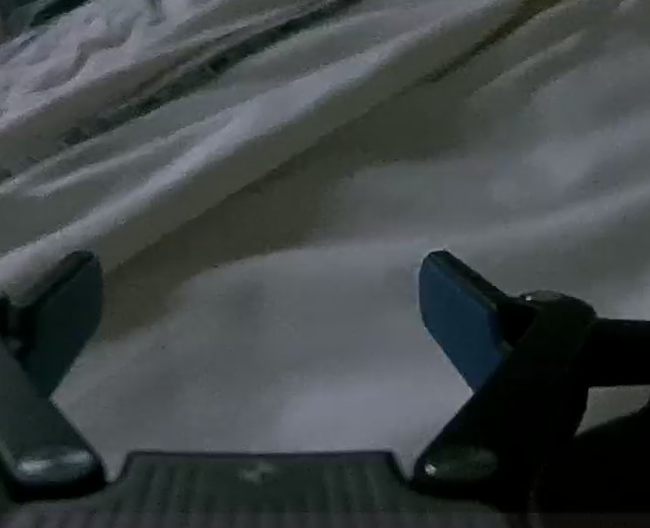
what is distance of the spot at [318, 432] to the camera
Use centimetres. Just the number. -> 24
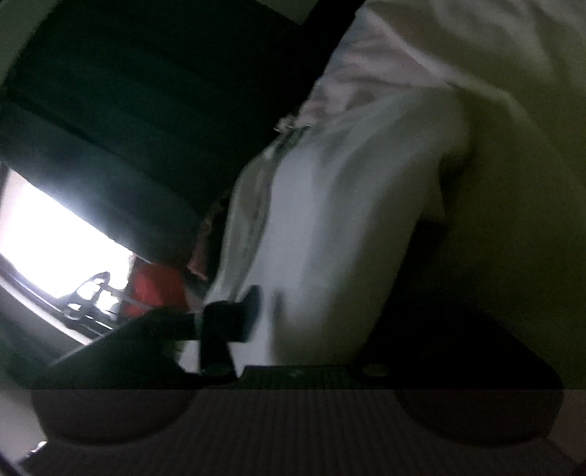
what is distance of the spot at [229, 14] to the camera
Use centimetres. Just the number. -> 119
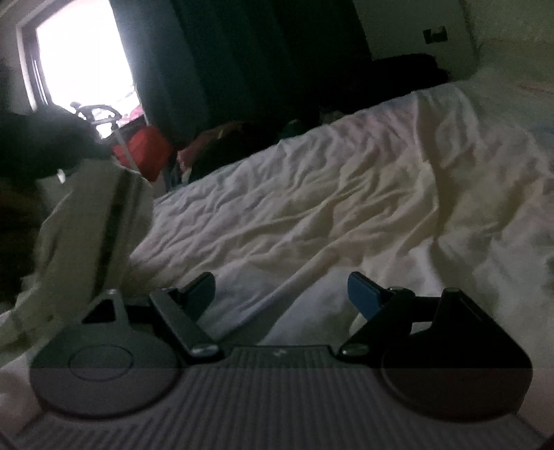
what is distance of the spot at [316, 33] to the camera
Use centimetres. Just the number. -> 139
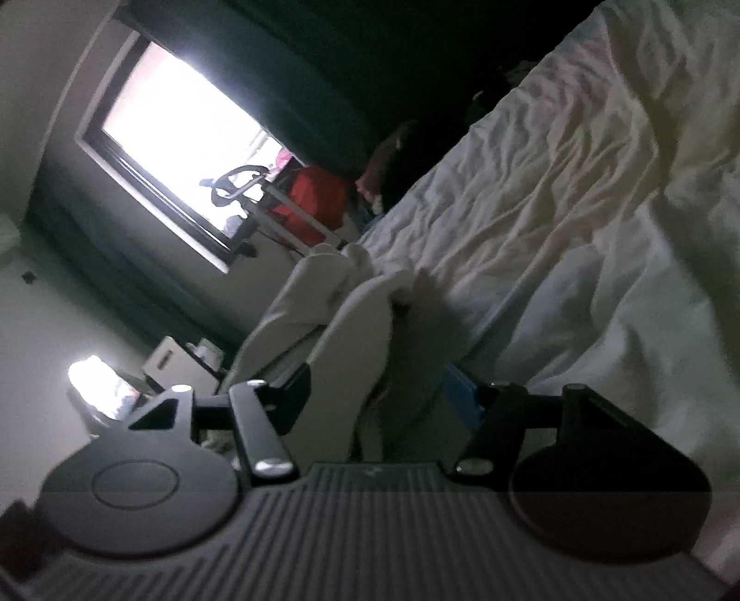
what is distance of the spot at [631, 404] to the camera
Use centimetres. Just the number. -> 13
